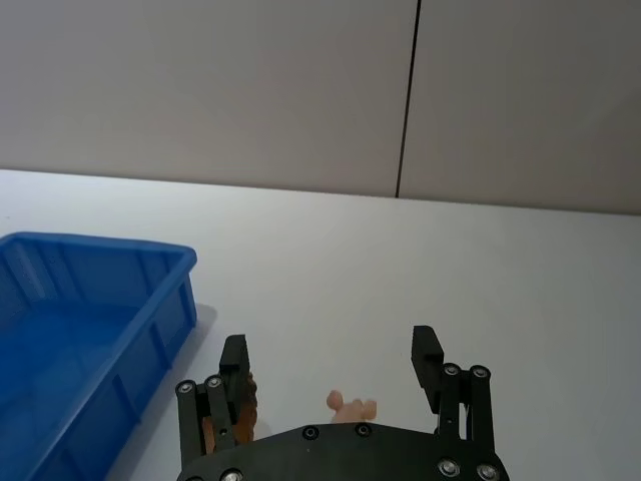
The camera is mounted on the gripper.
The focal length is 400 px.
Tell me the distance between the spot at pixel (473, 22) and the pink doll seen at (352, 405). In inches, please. 16.5 inches
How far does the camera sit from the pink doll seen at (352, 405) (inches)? 11.0 inches
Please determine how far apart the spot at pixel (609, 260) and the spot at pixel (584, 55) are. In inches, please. 9.0 inches
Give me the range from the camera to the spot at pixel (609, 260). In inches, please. 17.2 inches
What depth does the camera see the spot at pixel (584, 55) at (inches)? 17.0 inches
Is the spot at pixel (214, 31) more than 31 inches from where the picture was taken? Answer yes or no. No
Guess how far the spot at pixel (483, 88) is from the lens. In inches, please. 18.5 inches
